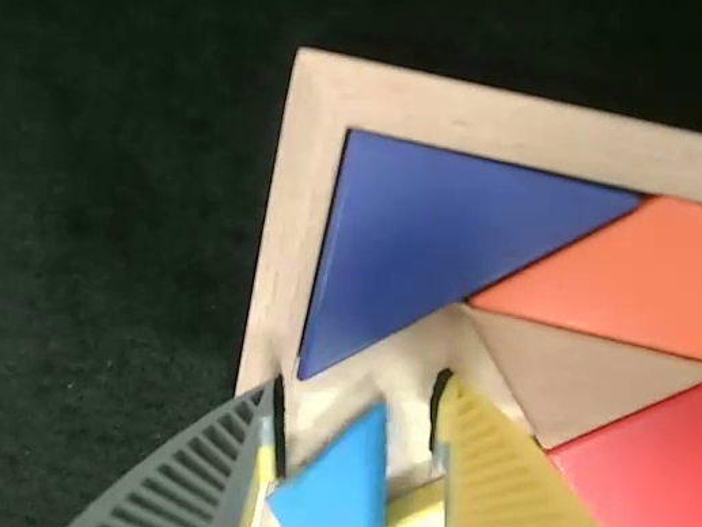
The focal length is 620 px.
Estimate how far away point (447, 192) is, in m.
0.11
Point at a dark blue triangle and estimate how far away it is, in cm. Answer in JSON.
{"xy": [437, 238], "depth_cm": 10.9}
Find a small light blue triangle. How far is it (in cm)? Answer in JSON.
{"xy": [342, 519], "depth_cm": 12.7}
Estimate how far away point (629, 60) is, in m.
0.10
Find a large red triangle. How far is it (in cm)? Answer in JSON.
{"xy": [682, 492], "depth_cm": 12.2}
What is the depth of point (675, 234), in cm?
10.4
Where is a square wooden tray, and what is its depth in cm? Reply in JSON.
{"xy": [295, 178], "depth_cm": 10.8}
